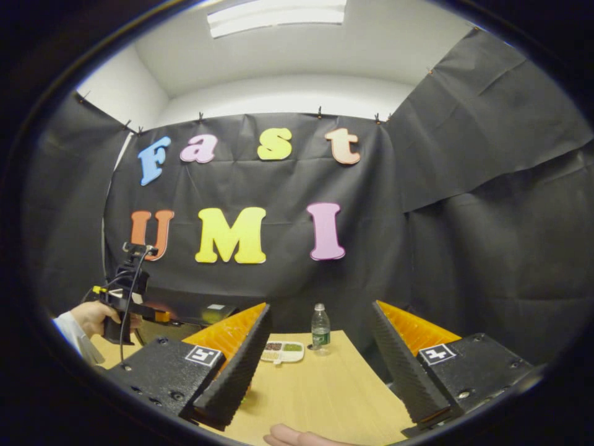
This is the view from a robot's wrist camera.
**Camera distance of the surface at 364,141? A rough figure will do.**
Roughly 1014 millimetres from the viewpoint.

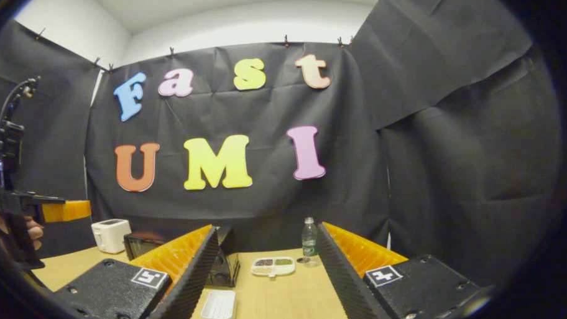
**Camera distance of the surface at 318,25? A rough figure will do.**
Roughly 1413 millimetres from the viewpoint.

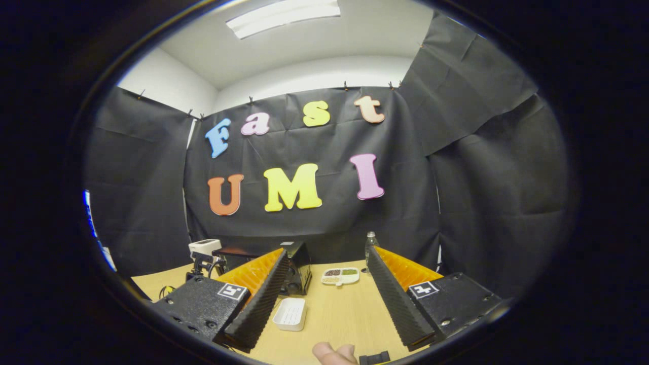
**Camera distance of the surface at 289,299? A rough figure will do.**
Roughly 375 millimetres from the viewpoint.

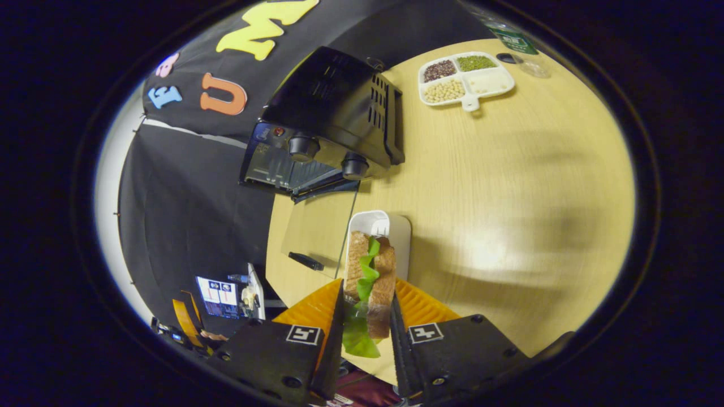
**Camera distance of the surface at 268,327? A rough figure will do.**
Roughly 58 millimetres from the viewpoint.

